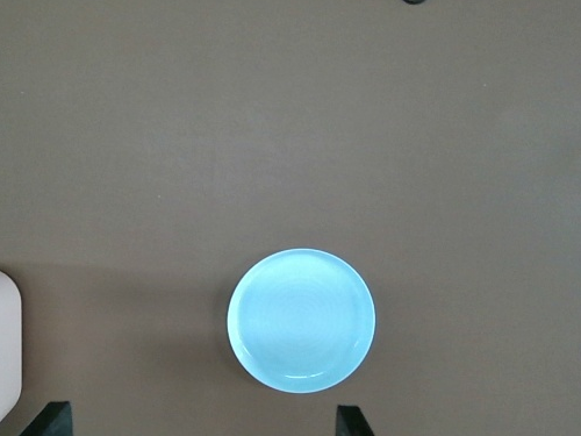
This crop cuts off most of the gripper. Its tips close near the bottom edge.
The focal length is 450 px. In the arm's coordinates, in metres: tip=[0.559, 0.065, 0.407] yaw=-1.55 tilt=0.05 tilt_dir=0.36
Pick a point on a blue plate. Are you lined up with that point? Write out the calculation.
Blue plate: pixel (300, 316)
Where the gripper would land: (231, 277)
Offset right in the picture ~ 0.087 m
Offset up in the picture ~ -0.052 m
Picture right, in the arm's axes = (cos(yaw), sin(yaw)) = (cos(-1.55), sin(-1.55)) = (0.021, -1.000)
Picture up, in the arm's axes = (-sin(yaw), cos(yaw)) = (1.000, 0.021)
Move = offset right * picture right + offset up * picture up = 0.087 * (0.021, -1.000) + (-0.052) * (1.000, 0.021) = (-0.050, -0.088) m
Target = tip + move = (0.559, 0.065) + (-0.050, -0.088) = (0.509, -0.023) m
Length of the move = sqrt((-0.050)**2 + (-0.088)**2) = 0.101 m
Lined up (within 0.02 m)? 0.101 >= 0.02, so no
